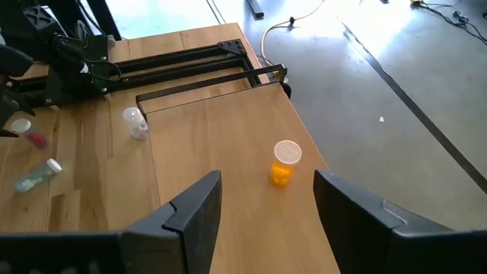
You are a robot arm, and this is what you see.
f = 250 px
whats the distance to the white bottle from the gripper fingers
Give it in cm. Leave out the unit.
=> 40.2
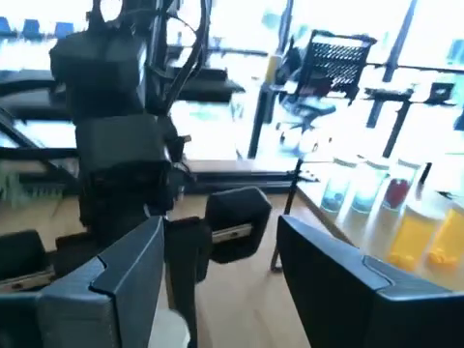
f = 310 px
whats the distance to the yellowish bottle near [420, 222] from the gripper fingers
Give it in cm. Leave out the unit.
=> 20.9
